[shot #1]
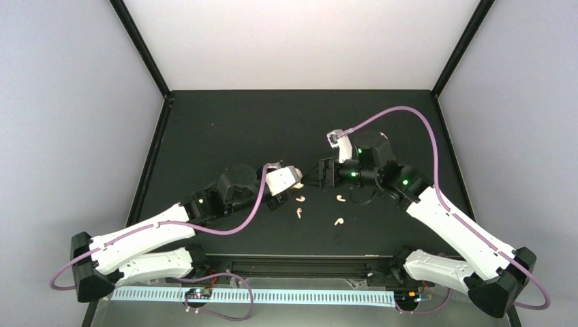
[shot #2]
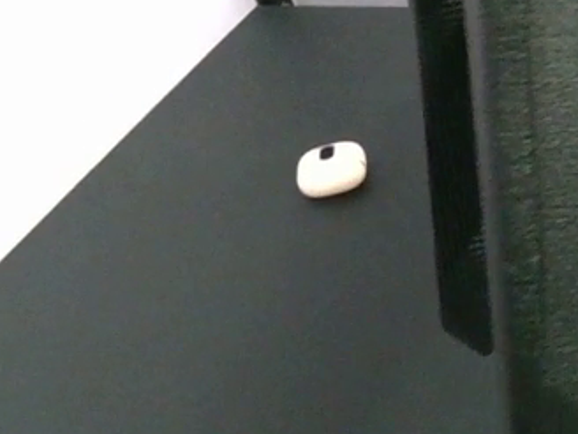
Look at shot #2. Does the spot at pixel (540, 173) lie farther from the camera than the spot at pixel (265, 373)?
nope
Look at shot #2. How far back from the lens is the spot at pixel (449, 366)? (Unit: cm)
Somewhere near 43.1 cm.
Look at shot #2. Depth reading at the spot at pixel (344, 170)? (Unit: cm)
Close to 57.4 cm.
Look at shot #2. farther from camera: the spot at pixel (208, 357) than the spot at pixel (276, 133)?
nope
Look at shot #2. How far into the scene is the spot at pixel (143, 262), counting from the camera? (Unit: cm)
Somewhere near 60.8 cm.
